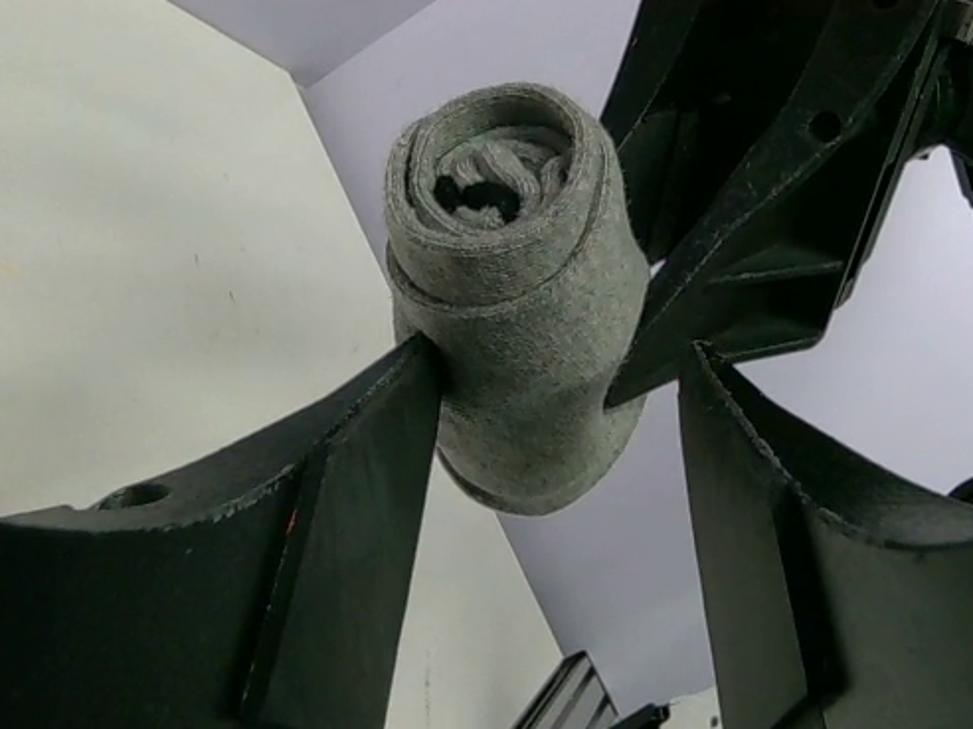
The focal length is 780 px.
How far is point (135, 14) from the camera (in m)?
0.643
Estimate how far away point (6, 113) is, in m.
0.453
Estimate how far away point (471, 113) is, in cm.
13.5
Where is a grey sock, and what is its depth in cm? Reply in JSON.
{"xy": [519, 267], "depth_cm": 12.4}
